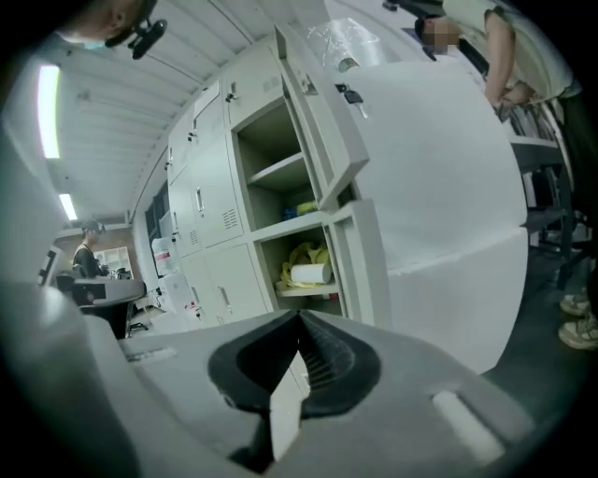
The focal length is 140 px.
Guess how far the surface at (301, 141) is from the lens. Give it in inches. No need to be exact. 14 inches
What's the distance from my viewpoint to the surface at (305, 306)? Give it in inches. No need to be exact. 27 inches
Report the depth value at the surface at (175, 193). Give it in inches. No need to be exact. 25 inches
How much distance separates the camera from the surface at (183, 320)? Give it in inches. No need to be exact. 51 inches
